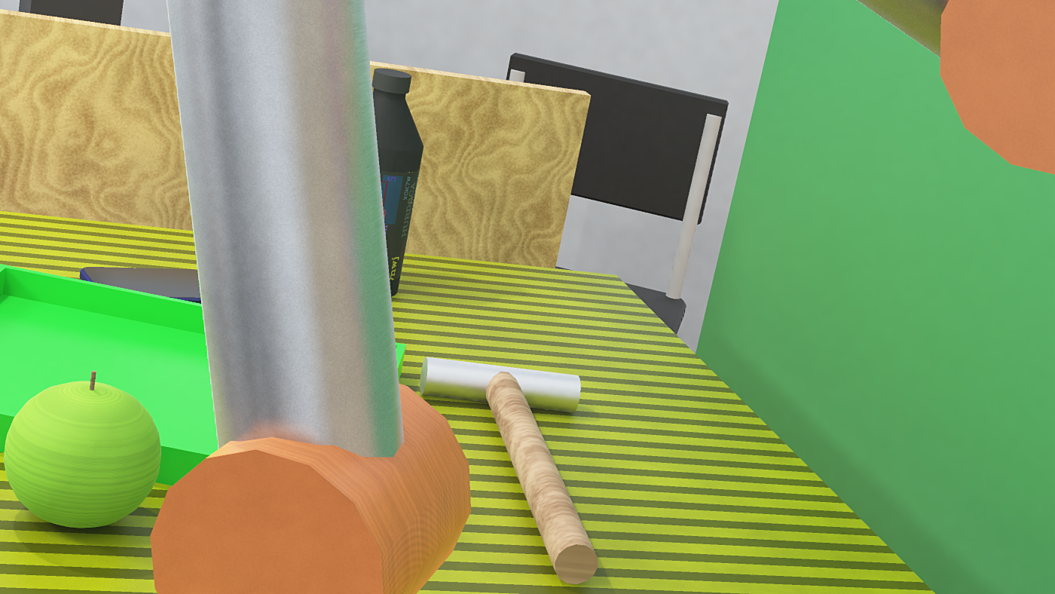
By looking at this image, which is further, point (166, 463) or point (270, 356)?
point (166, 463)

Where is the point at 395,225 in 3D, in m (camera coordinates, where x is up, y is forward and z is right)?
(0.057, 1.369, -0.105)

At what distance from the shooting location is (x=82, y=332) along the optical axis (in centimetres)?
117.9

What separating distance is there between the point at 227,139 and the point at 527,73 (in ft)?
8.811

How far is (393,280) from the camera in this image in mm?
1391

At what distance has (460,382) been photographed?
1189mm

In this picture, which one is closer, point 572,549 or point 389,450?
point 389,450

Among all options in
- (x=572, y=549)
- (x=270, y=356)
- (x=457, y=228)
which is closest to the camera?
(x=270, y=356)

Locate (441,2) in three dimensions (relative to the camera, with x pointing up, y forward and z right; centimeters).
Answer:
(75.5, 440.7, -22.2)

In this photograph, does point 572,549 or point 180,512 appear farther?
point 572,549

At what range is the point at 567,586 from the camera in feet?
3.146

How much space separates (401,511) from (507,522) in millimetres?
413

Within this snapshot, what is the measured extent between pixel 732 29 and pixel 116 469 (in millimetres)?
3559

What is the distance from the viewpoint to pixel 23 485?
2.897ft

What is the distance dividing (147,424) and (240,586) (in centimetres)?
31.2

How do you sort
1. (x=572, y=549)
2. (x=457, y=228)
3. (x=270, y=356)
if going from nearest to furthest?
(x=270, y=356) → (x=572, y=549) → (x=457, y=228)

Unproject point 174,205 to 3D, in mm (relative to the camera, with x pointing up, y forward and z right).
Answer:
(88, 1650, -339)

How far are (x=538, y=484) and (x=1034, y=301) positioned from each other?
1.216ft

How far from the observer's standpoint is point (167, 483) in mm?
983

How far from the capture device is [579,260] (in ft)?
14.803

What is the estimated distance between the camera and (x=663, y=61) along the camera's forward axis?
4.337 m

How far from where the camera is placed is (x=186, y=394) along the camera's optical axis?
1.109 metres

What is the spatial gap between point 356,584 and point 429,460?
72 mm
